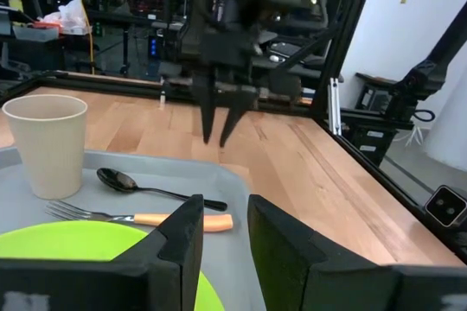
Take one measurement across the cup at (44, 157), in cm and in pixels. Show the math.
Real span ≈ 12.0 cm
Endpoints: (44, 94), (44, 198)
Apparent span = 198 − 94 = 104 px
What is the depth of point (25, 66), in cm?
228.7
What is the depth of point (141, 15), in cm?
314.6
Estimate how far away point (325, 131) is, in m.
0.661
